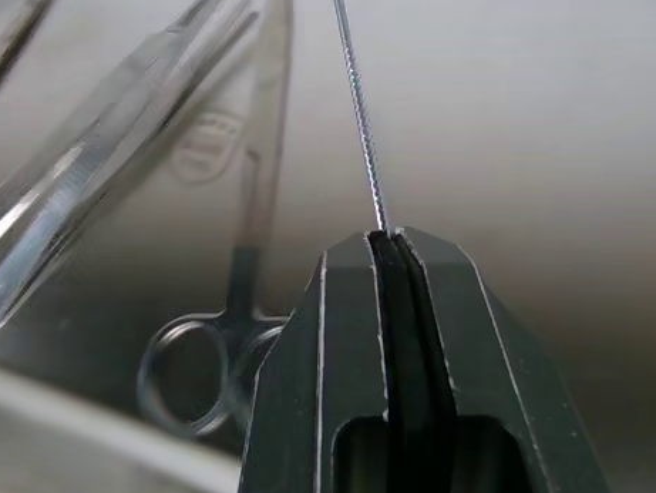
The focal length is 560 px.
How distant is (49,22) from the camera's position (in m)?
0.180

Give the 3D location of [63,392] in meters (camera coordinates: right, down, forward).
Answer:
(-0.059, 0.032, 0.126)

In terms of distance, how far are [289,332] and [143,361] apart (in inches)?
2.63

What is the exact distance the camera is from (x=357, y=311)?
69mm

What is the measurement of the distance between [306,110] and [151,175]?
0.044m

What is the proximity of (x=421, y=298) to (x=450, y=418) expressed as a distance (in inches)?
0.69

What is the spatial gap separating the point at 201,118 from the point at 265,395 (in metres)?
0.104

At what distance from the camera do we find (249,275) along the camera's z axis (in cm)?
12.7

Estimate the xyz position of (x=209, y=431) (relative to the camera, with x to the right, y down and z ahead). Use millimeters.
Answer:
(-24, 37, 116)

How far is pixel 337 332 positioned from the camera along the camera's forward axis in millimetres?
67

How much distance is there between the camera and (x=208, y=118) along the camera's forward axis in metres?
0.149

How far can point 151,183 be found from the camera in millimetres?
144

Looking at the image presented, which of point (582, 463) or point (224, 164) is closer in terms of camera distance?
point (582, 463)

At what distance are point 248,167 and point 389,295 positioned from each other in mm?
77

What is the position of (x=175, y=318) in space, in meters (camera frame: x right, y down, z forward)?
(-0.034, 0.016, 0.125)

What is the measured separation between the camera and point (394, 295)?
0.076 meters

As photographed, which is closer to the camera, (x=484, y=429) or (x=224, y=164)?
(x=484, y=429)

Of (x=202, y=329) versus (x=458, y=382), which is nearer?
(x=458, y=382)

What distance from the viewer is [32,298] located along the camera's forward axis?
5.34 inches

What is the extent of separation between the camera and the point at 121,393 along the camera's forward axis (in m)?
0.122

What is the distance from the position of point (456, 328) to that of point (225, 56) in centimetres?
11.9
